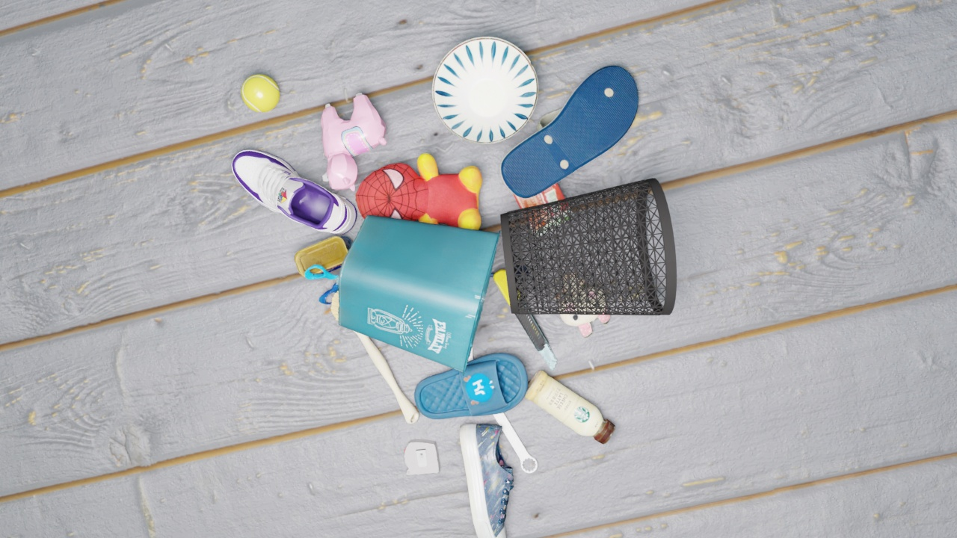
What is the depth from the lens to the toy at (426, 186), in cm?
117.3
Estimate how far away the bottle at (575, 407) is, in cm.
118.4
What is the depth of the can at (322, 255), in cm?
121.0
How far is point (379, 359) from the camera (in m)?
1.18
